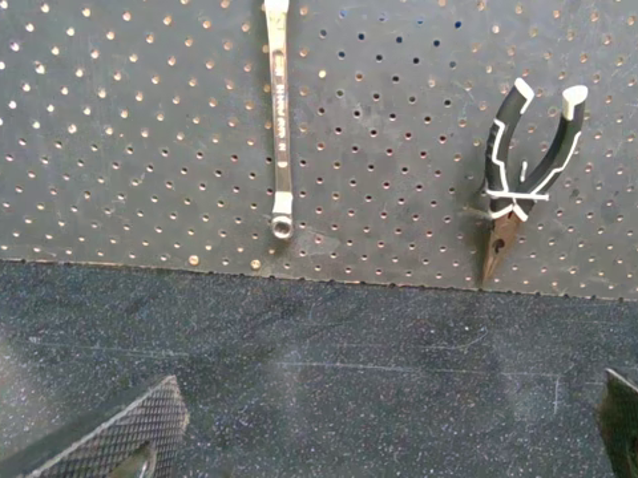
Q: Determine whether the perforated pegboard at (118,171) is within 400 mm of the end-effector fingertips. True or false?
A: True.
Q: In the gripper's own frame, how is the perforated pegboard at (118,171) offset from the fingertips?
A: 216 mm to the left / 25 mm down / 233 mm forward.
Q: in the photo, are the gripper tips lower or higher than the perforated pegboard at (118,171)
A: Lower.
